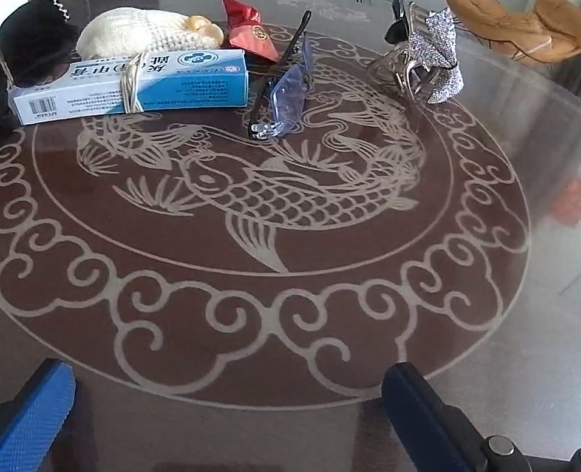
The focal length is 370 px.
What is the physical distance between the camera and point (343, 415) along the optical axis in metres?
0.108

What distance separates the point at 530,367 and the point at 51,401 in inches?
6.92

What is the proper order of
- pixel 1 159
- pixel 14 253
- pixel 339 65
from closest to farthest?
pixel 14 253 < pixel 1 159 < pixel 339 65

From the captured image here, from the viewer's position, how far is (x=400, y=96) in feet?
0.824

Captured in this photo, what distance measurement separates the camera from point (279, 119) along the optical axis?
0.184 m

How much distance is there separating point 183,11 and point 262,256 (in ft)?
1.051

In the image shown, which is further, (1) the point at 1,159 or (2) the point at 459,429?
(1) the point at 1,159

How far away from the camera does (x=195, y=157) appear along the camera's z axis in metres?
0.174

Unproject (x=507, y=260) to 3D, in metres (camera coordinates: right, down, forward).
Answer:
(0.109, 0.010, 0.163)

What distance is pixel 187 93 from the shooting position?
190 millimetres

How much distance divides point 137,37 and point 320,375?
0.727 feet

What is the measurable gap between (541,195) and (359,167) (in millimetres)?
136

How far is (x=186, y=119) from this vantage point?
0.195 meters

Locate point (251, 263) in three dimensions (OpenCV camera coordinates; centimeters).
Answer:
(-1.5, 1.0, 13.9)

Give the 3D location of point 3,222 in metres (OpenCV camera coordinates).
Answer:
(-0.128, -0.008, 0.133)

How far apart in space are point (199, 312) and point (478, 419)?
109 mm

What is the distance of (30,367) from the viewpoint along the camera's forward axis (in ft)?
0.319

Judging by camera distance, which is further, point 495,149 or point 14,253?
point 495,149

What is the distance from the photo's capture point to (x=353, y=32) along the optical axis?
0.336 meters

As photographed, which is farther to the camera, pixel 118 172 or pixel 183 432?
pixel 118 172

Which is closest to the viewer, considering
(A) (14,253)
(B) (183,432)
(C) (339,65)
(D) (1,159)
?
(B) (183,432)

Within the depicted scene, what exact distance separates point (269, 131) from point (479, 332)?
0.134m

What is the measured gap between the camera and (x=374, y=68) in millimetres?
240
